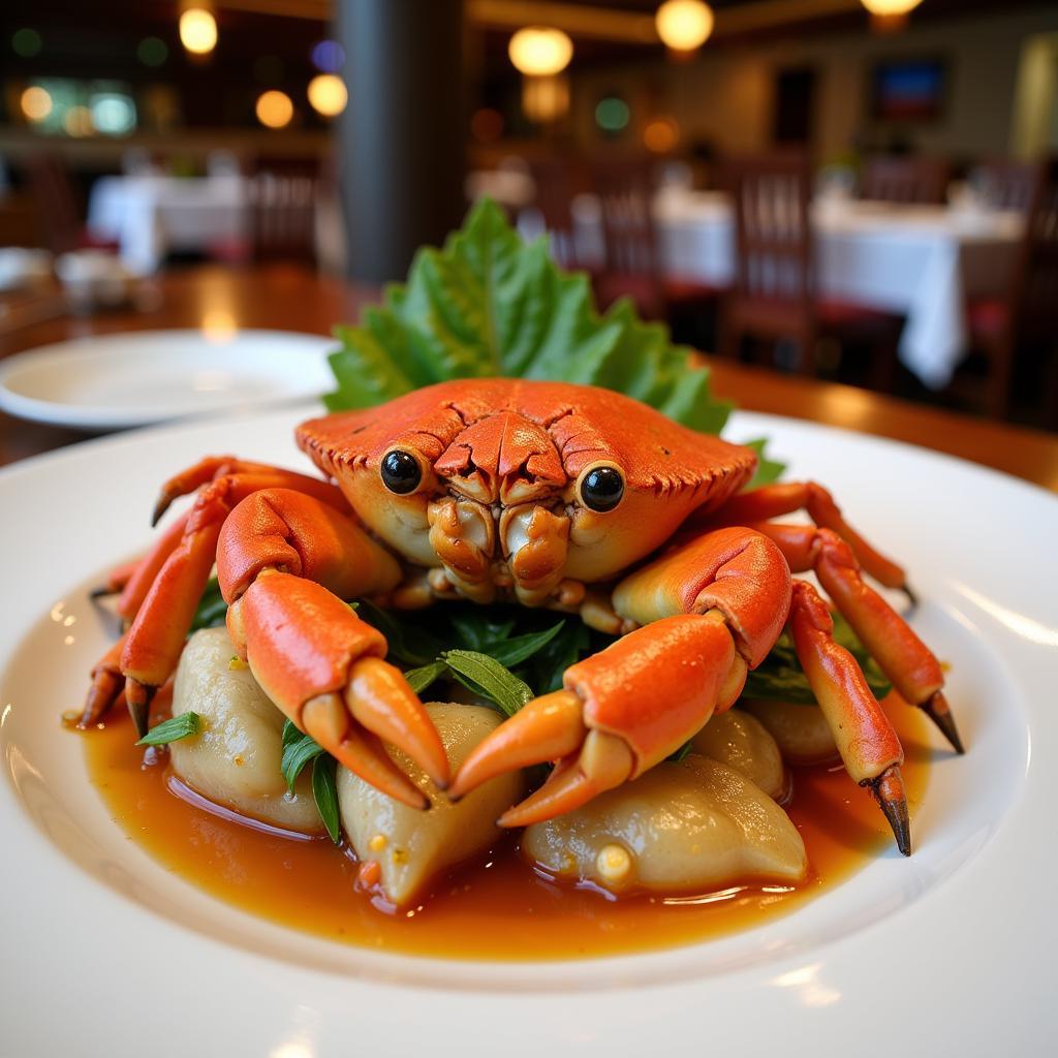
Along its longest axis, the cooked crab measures 23 centimetres.
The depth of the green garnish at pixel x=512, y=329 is 56 centimetres.
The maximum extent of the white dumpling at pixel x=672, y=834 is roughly 7 centimetres.
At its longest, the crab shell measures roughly 13 centimetres.
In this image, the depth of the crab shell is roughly 41 centimetres.
